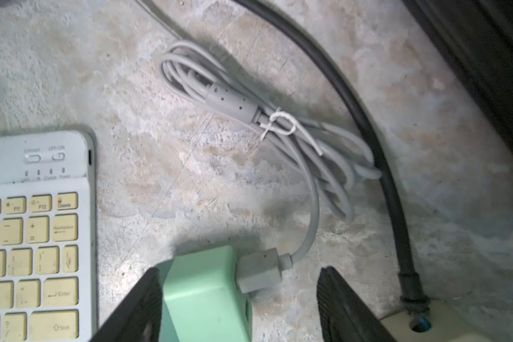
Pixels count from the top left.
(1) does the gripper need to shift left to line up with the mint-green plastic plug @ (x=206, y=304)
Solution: yes
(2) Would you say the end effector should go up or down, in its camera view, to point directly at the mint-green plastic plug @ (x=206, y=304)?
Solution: down
